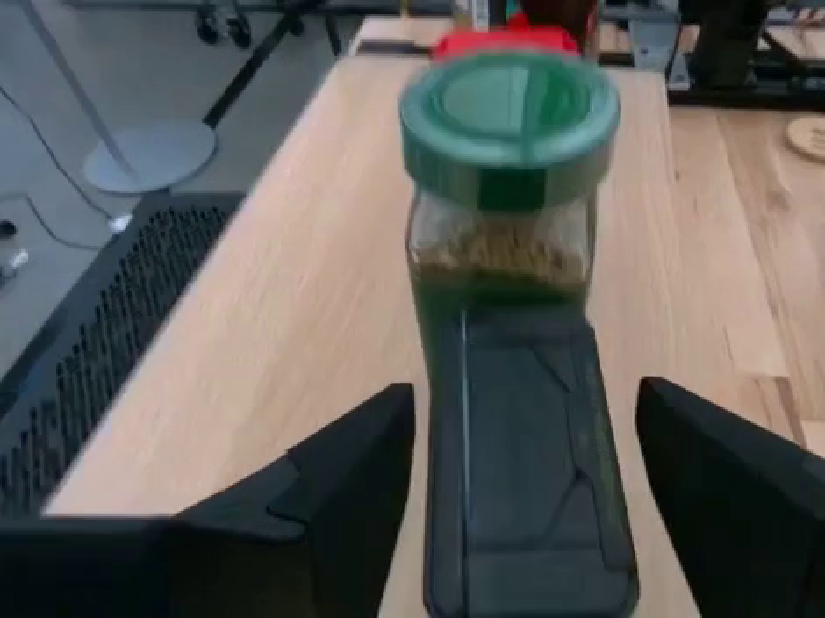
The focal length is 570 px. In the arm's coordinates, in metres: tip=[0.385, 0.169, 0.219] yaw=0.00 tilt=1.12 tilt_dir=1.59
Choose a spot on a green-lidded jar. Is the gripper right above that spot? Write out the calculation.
Green-lidded jar: at (508, 181)
Going straight down, the gripper lands at: (534, 406)
Offset right in the image ≈ -0.004 m
Offset up in the image ≈ 0.027 m
Image right, in the arm's axes = (cos(yaw), sin(yaw)) = (cos(0.00), sin(0.00)) = (1.000, 0.000)
Image up, in the arm's axes = (-sin(yaw), cos(yaw)) = (0.000, 1.000)
Move = offset right · image right + offset up · image up = -0.004 · (1.000, 0.000) + 0.027 · (0.000, 1.000) = (-0.004, 0.027) m
Goal = tip + move = (0.385, 0.169) + (-0.004, 0.027) = (0.381, 0.196) m
Length of the move = √((-0.004)² + 0.027²) = 0.027 m
Lined up (within 0.02 m)? 0.027 ≥ 0.02, so no
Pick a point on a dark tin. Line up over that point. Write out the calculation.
Dark tin: at (522, 460)
Going straight down, the gripper lands at: (534, 406)
Offset right in the image ≈ -0.004 m
Offset up in the image ≈ -0.020 m
Image right, in the arm's axes = (cos(yaw), sin(yaw)) = (cos(0.00), sin(0.00)) = (1.000, 0.000)
Image up, in the arm's axes = (-sin(yaw), cos(yaw)) = (0.000, 1.000)
Move = offset right · image right + offset up · image up = -0.004 · (1.000, 0.000) + (-0.020) · (0.000, 1.000) = (-0.004, -0.020) m
Goal = tip + move = (0.385, 0.169) + (-0.004, -0.020) = (0.381, 0.149) m
Length of the move = √((-0.004)² + (-0.020)²) = 0.02040 m
Already lined up (within 0.02 m)? 0.02040 ≥ 0.02, so no
